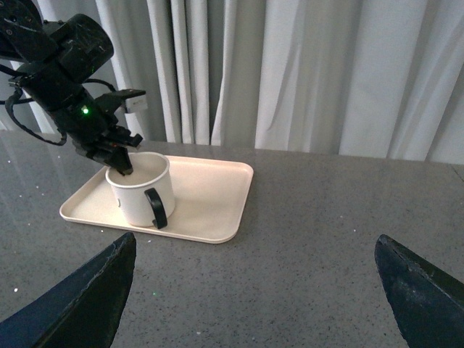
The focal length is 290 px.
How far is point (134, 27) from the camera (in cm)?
60.9
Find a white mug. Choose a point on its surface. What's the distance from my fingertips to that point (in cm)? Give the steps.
Where the fingertips would meet: pixel (254, 242), depth ≈ 10.0 cm
White mug: pixel (143, 193), depth ≈ 42.1 cm
Forward = object depth - fingertip depth = 42.1 - 10.0 = 32.1 cm
Right of the fingertips ≈ -13.7 cm
Down from the fingertips ≈ 0.2 cm
Total distance = sqrt(forward^2 + right^2 + down^2) = sqrt(32.1^2 + (-13.7)^2 + 0.2^2) = 34.9 cm
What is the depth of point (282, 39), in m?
0.515
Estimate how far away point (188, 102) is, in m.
0.648
